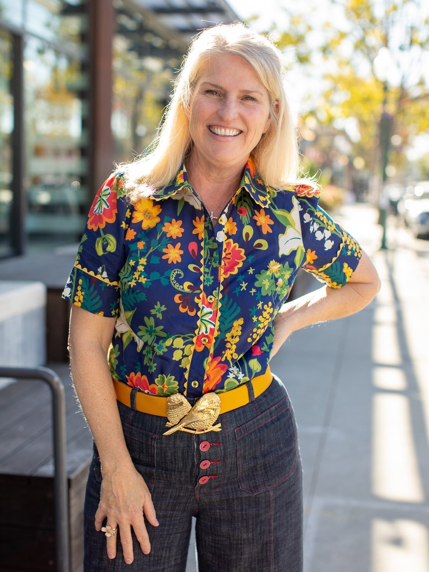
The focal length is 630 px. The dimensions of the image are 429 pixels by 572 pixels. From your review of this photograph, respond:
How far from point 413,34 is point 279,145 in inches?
716

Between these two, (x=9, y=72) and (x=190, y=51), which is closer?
(x=190, y=51)

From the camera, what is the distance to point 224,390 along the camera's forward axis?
5.49 ft

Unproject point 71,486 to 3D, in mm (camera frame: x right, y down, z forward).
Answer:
(-624, 872, 2742)

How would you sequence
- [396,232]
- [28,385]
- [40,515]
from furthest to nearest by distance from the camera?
[396,232] > [28,385] > [40,515]

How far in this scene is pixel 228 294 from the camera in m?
1.66

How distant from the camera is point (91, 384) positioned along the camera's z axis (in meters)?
1.62

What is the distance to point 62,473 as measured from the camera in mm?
2480

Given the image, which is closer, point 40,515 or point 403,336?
point 40,515

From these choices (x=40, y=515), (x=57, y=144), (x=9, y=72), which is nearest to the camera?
(x=40, y=515)

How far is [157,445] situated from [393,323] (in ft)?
23.4

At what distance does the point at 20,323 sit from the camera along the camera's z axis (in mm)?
4496

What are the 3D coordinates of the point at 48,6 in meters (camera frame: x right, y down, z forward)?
(-2.19, -3.70, 8.33)

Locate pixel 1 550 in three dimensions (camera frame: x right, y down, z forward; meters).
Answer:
(-0.96, 1.19, 2.84)

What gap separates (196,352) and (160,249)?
280 mm

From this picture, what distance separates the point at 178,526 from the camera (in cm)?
168

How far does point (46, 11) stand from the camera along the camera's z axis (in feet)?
27.2

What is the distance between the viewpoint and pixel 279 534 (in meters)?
1.71

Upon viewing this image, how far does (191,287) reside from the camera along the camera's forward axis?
162cm

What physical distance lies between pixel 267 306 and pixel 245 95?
569 millimetres

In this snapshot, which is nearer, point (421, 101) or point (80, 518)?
point (80, 518)

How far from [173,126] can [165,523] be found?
1078 millimetres

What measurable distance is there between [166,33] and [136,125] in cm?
195
